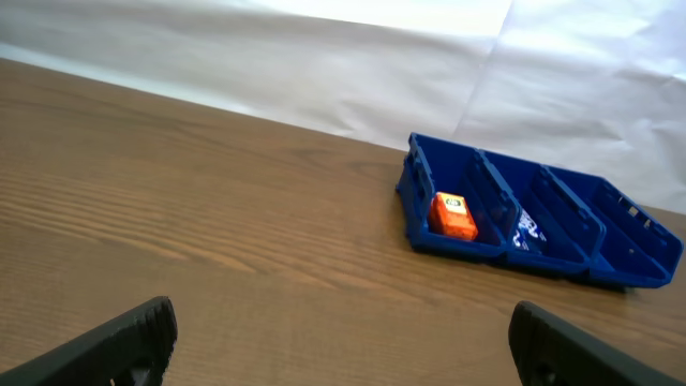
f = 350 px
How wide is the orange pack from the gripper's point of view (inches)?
1.9 in.
